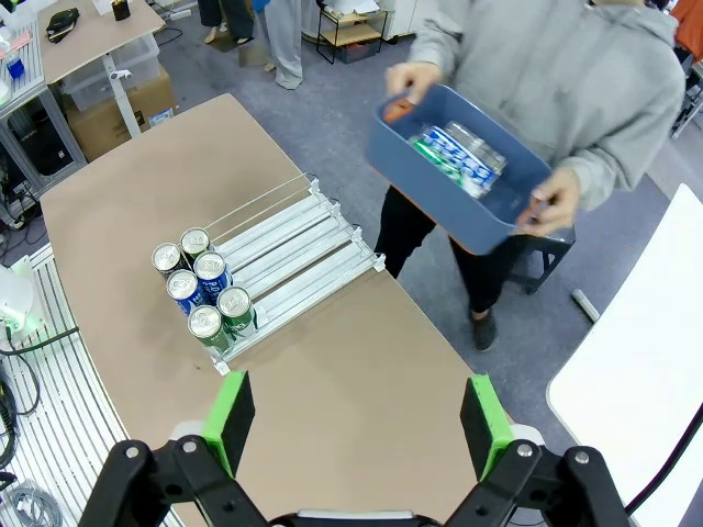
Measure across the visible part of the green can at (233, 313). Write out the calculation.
Real span ~ 4.7 cm
Endpoints: (223, 318), (251, 306)
Apparent span = sqrt((251 - 223)**2 + (318 - 306)**2) = 30 px
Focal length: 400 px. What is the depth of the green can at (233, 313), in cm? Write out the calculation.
Distance from the camera = focal length * real span / apparent span = 400 * 4.7 / 30 = 62.7 cm
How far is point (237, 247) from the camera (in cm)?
77.3
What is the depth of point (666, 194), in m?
2.323
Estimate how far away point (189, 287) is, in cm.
58.4
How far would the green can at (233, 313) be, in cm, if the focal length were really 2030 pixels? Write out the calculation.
Distance from the camera = focal length * real span / apparent span = 2030 * 4.7 / 30 = 318.0 cm
